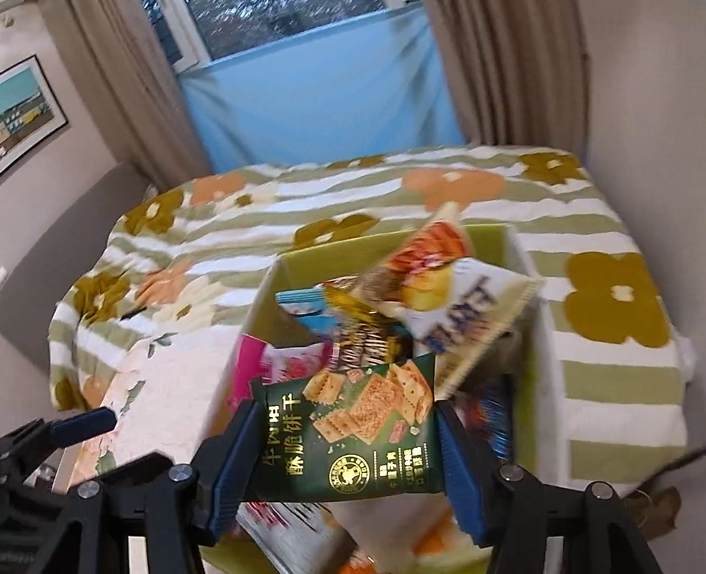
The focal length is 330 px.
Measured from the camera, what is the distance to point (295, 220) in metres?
1.007

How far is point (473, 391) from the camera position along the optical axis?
9.97 inches

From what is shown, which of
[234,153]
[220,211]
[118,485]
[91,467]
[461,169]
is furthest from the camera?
[234,153]

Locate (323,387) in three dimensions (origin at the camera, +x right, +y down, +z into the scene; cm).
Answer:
(-1.0, 3.6, 11.3)

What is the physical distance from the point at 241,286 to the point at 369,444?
84.1 centimetres

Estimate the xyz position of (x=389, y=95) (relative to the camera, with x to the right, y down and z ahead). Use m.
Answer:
(0.164, -0.845, 1.271)

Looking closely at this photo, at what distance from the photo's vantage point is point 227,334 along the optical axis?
48.9cm

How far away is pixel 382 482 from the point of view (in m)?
0.094

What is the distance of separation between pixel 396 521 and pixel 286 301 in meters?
0.219

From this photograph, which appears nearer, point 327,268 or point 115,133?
point 327,268

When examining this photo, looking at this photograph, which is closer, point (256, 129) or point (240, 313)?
point (240, 313)

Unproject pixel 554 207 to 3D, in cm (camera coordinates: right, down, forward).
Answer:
(53.3, -22.4, 74.6)

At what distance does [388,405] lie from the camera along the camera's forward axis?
0.341 feet

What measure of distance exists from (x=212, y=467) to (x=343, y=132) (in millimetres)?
1558

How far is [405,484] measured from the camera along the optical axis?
0.094 metres

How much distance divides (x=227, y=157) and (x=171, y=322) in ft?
3.547

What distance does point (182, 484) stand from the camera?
0.063 meters

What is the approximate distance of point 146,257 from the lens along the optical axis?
111.5cm

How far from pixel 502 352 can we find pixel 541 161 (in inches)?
38.40

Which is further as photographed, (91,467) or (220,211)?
(220,211)

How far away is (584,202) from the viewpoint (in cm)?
72.3

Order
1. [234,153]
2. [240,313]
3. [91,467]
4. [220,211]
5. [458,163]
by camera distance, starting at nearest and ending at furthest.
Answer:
[91,467], [240,313], [458,163], [220,211], [234,153]

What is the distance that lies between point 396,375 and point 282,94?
157.4 centimetres
